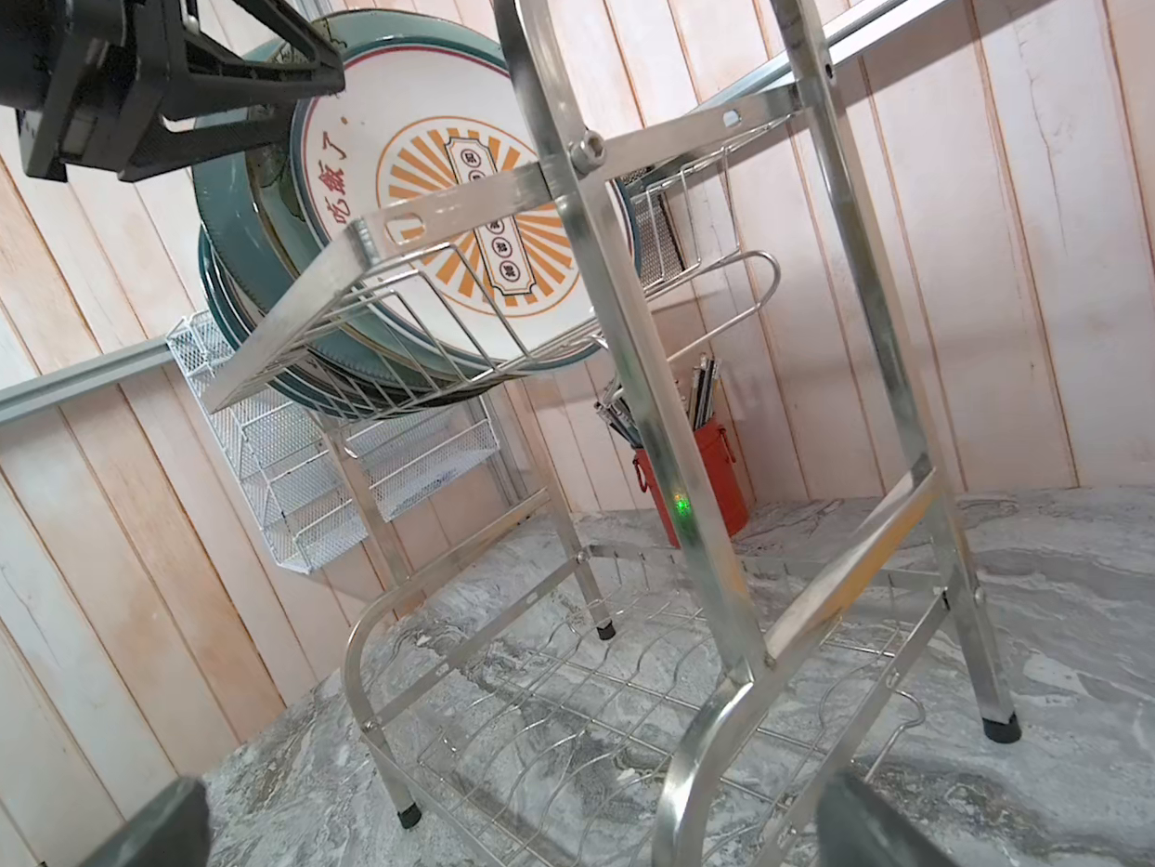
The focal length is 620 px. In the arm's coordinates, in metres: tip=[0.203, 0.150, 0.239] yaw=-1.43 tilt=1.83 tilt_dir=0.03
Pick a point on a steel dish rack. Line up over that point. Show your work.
Steel dish rack: at (626, 294)
Going straight down, the gripper lands: below the picture
Error right in the picture ≈ 0.066 m
Error up in the picture ≈ 0.114 m
Picture right, in the arm's axes = (cos(yaw), sin(yaw)) = (cos(-1.43), sin(-1.43)) = (0.140, -0.990)
Picture up, in the arm's axes = (-sin(yaw), cos(yaw)) = (0.990, 0.140)
Move = error right * picture right + error up * picture up = 0.066 * (0.140, -0.990) + 0.114 * (0.990, 0.140) = (0.122, -0.049) m
Goal = tip + move = (0.203, 0.150) + (0.122, -0.049) = (0.325, 0.101) m
Distance to move = sqrt(0.122^2 + (-0.049)^2) = 0.131 m
Lined up before the move (within 0.02 m)? 0.131 >= 0.02, so no
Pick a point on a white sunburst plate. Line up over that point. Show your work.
White sunburst plate: at (430, 116)
Going straight down, the gripper lands: below the picture
Error right in the picture ≈ 0.032 m
Error up in the picture ≈ 0.271 m
Picture right, in the arm's axes = (cos(yaw), sin(yaw)) = (cos(-1.43), sin(-1.43)) = (0.140, -0.990)
Picture up, in the arm's axes = (-sin(yaw), cos(yaw)) = (0.990, 0.140)
Move = error right * picture right + error up * picture up = 0.032 * (0.140, -0.990) + 0.271 * (0.990, 0.140) = (0.273, 0.006) m
Goal = tip + move = (0.203, 0.150) + (0.273, 0.006) = (0.476, 0.156) m
Distance to move = sqrt(0.273^2 + 0.006^2) = 0.273 m
Lined up before the move (within 0.02 m)? 0.273 >= 0.02, so no
